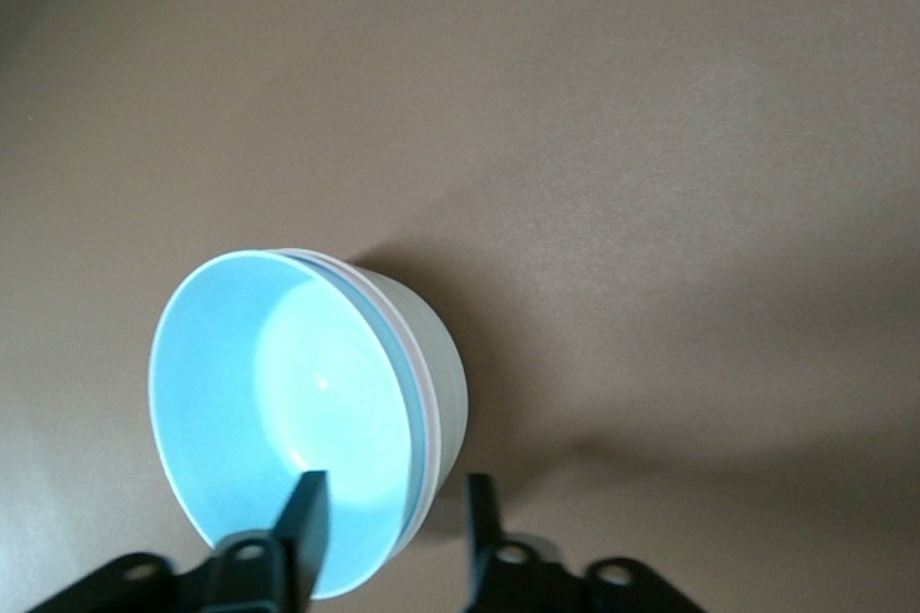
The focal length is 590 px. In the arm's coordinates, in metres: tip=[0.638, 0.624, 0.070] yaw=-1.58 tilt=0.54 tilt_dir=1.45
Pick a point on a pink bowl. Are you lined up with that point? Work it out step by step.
Pink bowl: at (431, 411)
Spot straight below the gripper: (508, 434)
Gap right in the image ≈ -0.008 m
Gap up in the image ≈ 0.019 m
Image right, in the arm's axes = (cos(yaw), sin(yaw)) = (cos(-1.58), sin(-1.58)) = (-0.009, -1.000)
Image up, in the arm's axes = (-sin(yaw), cos(yaw)) = (1.000, -0.009)
Move = gap right × image right + gap up × image up = -0.008 × (-0.009, -1.000) + 0.019 × (1.000, -0.009) = (0.019, 0.008) m
New position = tip + move = (0.638, 0.624) + (0.019, 0.008) = (0.657, 0.632) m
Distance to move = √(0.019² + 0.008²) = 0.021 m
Lined up (within 0.02 m)? 0.021 ≥ 0.02, so no
